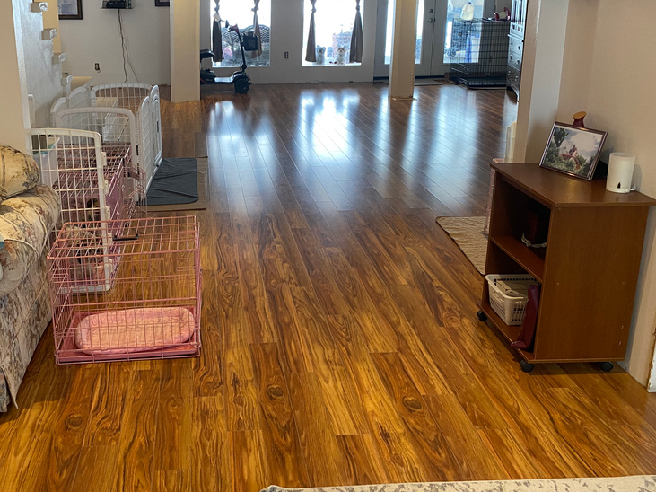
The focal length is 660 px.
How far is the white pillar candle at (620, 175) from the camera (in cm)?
252.3
